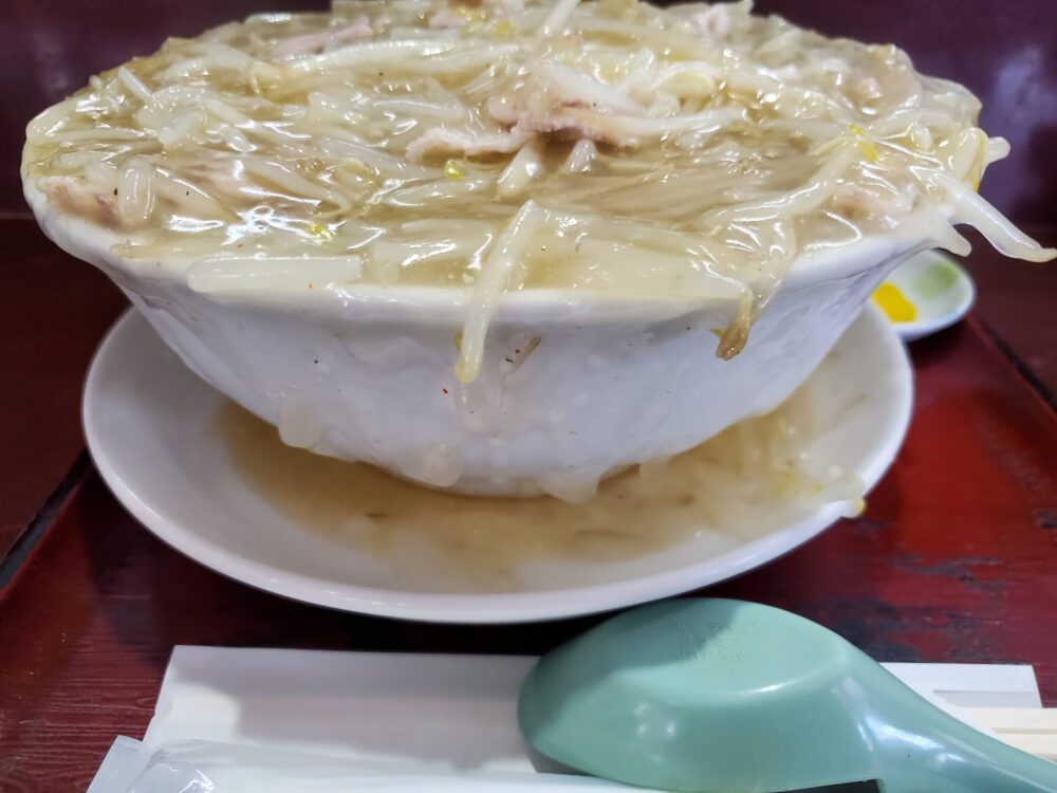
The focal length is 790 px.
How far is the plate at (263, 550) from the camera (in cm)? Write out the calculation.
Opposite edges: (85, 443), (906, 438)
True span: about 26.3 cm
Apparent span = sqrt((906 - 85)^2 + (443 - 438)^2) = 821 px
Depth = focal length * true span / apparent span = 790 * 26.3 / 821 = 25.3 cm
